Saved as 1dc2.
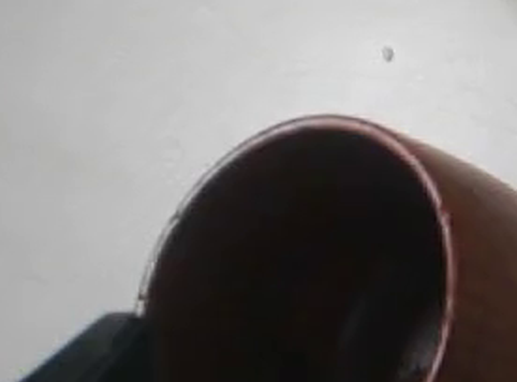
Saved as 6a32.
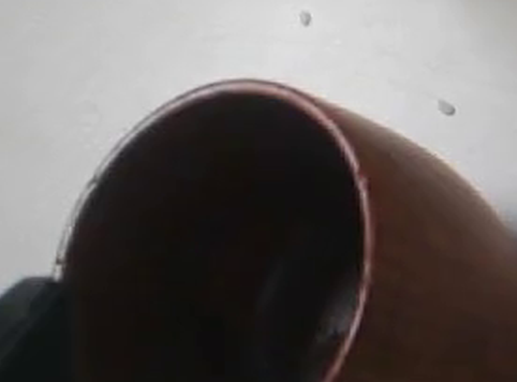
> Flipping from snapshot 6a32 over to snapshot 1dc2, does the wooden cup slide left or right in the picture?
right
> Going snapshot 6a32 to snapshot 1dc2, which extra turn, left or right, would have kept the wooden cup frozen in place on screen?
right
